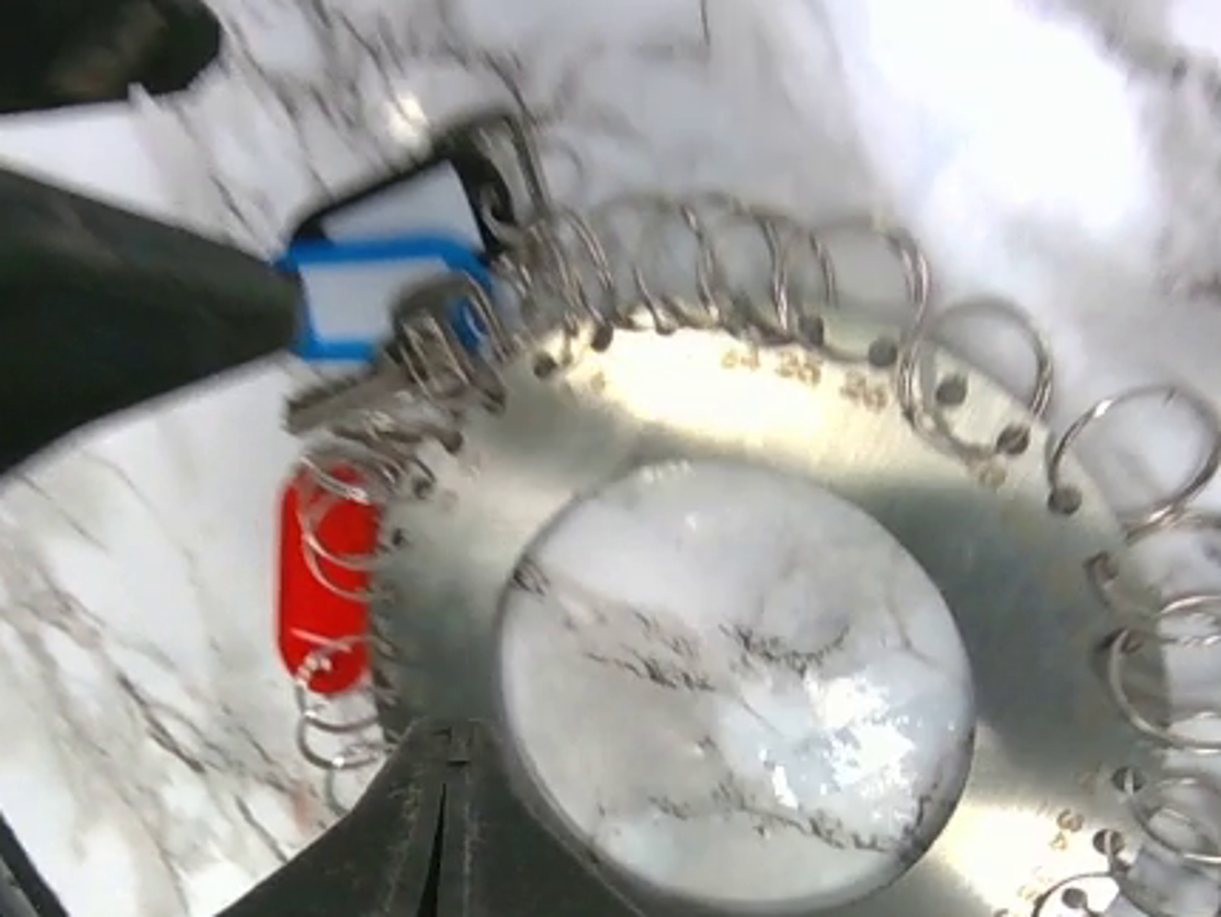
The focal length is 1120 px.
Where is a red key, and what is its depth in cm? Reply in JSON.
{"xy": [325, 526], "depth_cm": 22.4}
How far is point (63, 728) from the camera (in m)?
0.276
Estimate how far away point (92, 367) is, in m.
0.113
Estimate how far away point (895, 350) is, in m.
0.173
